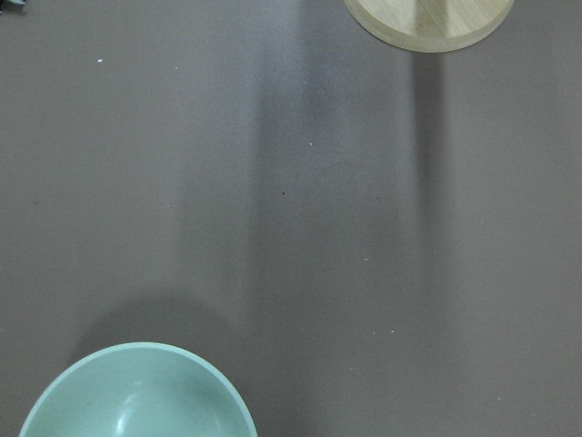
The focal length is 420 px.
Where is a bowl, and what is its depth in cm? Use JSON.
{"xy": [132, 389], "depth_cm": 27.8}
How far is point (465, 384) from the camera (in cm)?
28.8
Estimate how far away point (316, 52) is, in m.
0.338
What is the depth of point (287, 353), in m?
0.292
